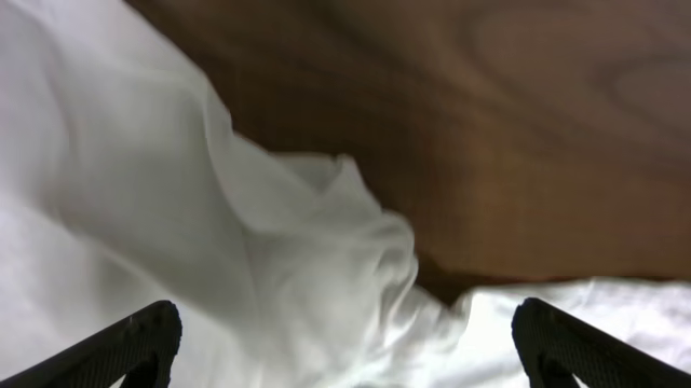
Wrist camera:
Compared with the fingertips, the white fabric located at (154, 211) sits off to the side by 6 cm left.
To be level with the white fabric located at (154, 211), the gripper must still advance 3 cm.
